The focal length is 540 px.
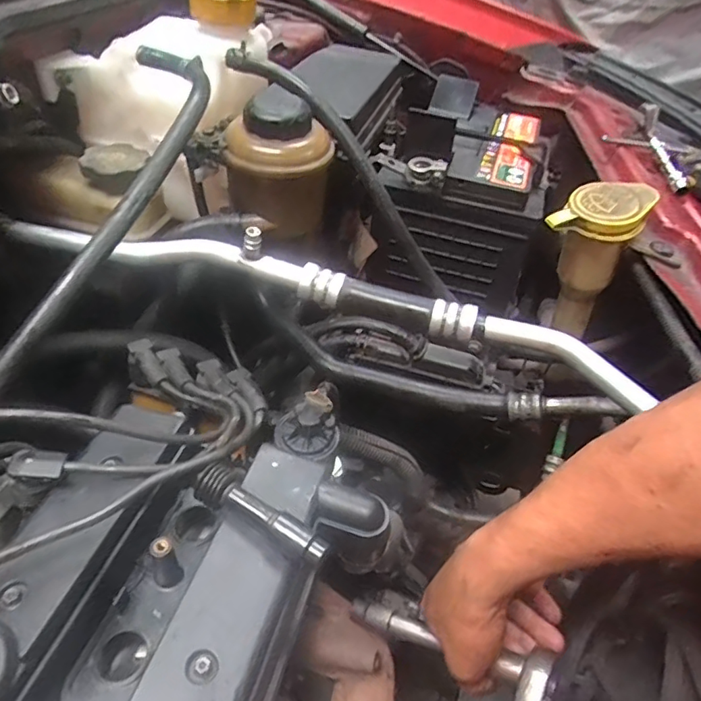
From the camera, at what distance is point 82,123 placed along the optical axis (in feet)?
1.715

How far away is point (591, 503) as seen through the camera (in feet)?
0.985

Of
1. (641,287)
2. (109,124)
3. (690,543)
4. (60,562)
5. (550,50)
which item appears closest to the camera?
(690,543)

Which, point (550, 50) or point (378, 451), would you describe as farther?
point (550, 50)

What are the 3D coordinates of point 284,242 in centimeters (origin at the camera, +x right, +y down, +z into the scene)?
(-6.6, -10.9, 53.7)

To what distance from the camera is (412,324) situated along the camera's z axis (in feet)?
1.394

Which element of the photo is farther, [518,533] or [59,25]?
[59,25]

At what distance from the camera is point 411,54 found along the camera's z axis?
2.345 ft

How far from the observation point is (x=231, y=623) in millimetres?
308

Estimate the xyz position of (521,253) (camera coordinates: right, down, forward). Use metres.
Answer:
(0.178, -0.101, 0.557)

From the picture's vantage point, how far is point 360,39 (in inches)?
27.65

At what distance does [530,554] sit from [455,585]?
0.060 m

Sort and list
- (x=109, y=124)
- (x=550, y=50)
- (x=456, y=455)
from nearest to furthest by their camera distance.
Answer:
(x=109, y=124) < (x=550, y=50) < (x=456, y=455)

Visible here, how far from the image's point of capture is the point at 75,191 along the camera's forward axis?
485 millimetres

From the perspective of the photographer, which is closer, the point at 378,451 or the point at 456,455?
the point at 378,451

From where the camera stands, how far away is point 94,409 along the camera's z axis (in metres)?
0.615

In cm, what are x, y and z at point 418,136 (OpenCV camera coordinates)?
(6.9, -21.9, 55.0)

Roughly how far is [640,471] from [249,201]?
384 millimetres

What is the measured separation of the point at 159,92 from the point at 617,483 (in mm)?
487

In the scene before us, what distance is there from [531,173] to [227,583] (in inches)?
18.24

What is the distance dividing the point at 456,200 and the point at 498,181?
0.144ft

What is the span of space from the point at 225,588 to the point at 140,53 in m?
0.444

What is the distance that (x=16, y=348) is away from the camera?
331 millimetres
